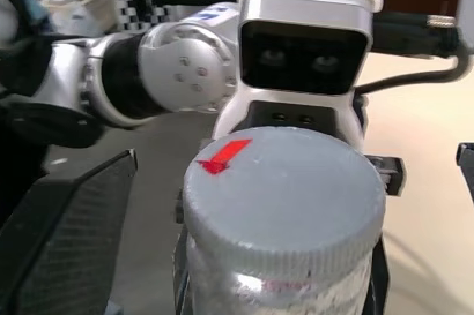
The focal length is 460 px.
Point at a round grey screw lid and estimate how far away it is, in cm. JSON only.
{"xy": [286, 202], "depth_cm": 8.4}
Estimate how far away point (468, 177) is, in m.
0.095
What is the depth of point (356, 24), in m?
0.137
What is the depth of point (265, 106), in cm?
17.3
